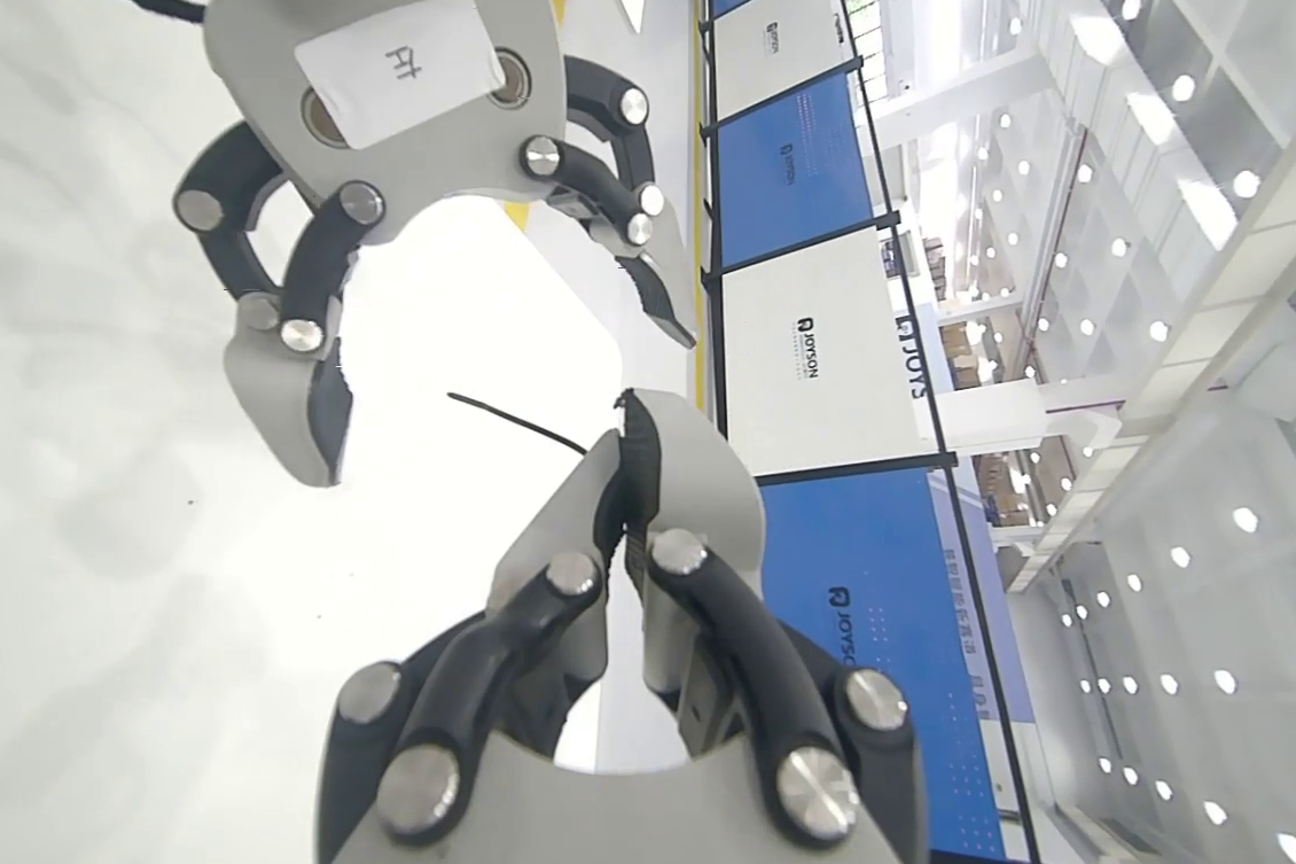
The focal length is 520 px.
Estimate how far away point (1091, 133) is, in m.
4.432
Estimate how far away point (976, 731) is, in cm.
176.9
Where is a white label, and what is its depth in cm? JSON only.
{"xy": [395, 70], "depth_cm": 11.2}
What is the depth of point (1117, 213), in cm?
438.5
